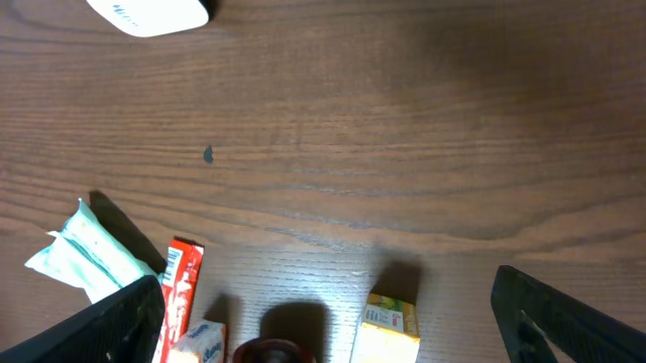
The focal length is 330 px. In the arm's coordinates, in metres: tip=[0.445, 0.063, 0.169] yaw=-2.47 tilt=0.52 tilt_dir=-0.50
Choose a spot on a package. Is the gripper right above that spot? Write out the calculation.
Package: pixel (387, 338)
Spot straight below the gripper: (367, 232)
Error right in the picture ≈ 0.017 m
Error up in the picture ≈ -0.061 m
Picture right, in the arm's axes = (cos(yaw), sin(yaw)) = (cos(-2.47), sin(-2.47)) = (-0.783, -0.622)
Picture up, in the arm's axes = (-sin(yaw), cos(yaw)) = (0.622, -0.783)
Move = error right * picture right + error up * picture up = 0.017 * (-0.783, -0.622) + (-0.061) * (0.622, -0.783) = (-0.051, 0.037) m
Goal = tip + move = (0.445, 0.063) + (-0.051, 0.037) = (0.394, 0.100) m
Length of the move = sqrt((-0.051)^2 + 0.037^2) = 0.063 m
Lined up (within 0.02 m)? 0.063 >= 0.02, so no
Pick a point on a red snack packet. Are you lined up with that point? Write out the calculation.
Red snack packet: pixel (185, 252)
Spot straight below the gripper: (367, 232)
Error right in the picture ≈ -0.164 m
Error up in the picture ≈ -0.023 m
Picture right, in the arm's axes = (cos(yaw), sin(yaw)) = (cos(-2.47), sin(-2.47)) = (-0.783, -0.622)
Picture up, in the arm's axes = (-sin(yaw), cos(yaw)) = (0.622, -0.783)
Move = error right * picture right + error up * picture up = -0.164 * (-0.783, -0.622) + (-0.023) * (0.622, -0.783) = (0.114, 0.120) m
Goal = tip + move = (0.445, 0.063) + (0.114, 0.120) = (0.559, 0.183) m
Length of the move = sqrt(0.114^2 + 0.120^2) = 0.166 m
Lined up (within 0.02 m)? 0.166 >= 0.02, so no
